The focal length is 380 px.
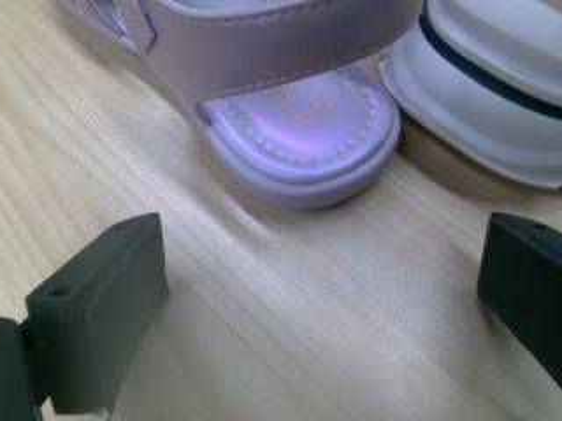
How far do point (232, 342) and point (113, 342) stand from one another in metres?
0.035

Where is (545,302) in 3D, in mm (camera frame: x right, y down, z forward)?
(49, 17, 69)

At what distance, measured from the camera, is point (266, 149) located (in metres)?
0.106

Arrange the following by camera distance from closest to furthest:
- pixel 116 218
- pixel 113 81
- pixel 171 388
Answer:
pixel 171 388, pixel 116 218, pixel 113 81

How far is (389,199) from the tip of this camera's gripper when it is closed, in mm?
24

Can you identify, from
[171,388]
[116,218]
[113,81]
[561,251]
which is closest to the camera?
[561,251]

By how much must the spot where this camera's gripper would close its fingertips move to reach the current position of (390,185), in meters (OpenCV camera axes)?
(0.023, -0.014, 0.004)

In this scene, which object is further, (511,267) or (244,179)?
(244,179)

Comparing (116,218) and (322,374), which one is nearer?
(322,374)

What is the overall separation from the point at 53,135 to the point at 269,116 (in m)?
0.075

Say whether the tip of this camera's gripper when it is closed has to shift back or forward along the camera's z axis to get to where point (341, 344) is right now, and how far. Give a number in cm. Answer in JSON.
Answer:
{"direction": "back", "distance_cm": 1.8}

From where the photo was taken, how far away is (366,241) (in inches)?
4.23

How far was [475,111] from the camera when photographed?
9.8 centimetres

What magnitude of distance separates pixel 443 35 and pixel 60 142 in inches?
4.79

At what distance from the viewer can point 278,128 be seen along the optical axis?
10.9 cm

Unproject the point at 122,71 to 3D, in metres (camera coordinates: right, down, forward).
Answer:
(-0.059, -0.052, 0.142)

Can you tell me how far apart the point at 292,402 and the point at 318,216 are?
0.049 metres

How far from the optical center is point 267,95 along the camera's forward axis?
11.3 centimetres

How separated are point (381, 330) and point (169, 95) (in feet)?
0.342

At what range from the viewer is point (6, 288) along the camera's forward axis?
4.10 inches

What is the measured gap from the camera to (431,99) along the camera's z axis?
10.6cm

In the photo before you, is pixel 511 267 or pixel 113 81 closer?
pixel 511 267

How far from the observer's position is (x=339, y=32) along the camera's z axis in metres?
0.071

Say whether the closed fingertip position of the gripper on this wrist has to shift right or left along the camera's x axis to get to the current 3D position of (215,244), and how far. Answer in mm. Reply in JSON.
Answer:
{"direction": "left", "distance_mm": 29}

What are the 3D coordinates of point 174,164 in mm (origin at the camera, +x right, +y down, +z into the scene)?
(-34, -15, 122)

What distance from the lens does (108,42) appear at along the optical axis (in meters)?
0.150

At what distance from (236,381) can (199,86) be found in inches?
2.73
